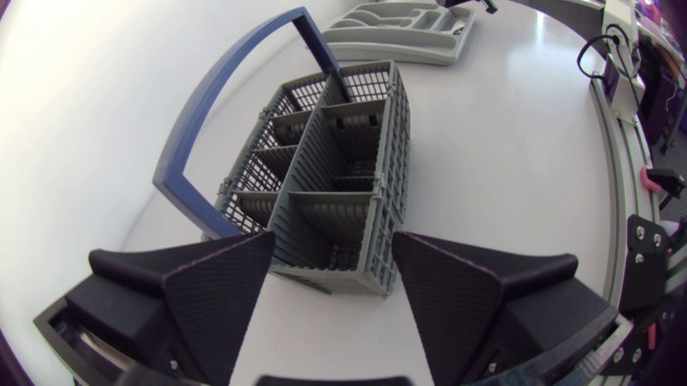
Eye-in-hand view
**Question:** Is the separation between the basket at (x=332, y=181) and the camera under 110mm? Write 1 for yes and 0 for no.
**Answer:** 0

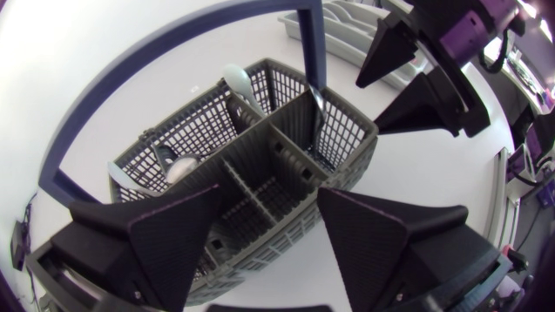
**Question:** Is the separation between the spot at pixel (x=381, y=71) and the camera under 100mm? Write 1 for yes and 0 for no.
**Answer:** 0

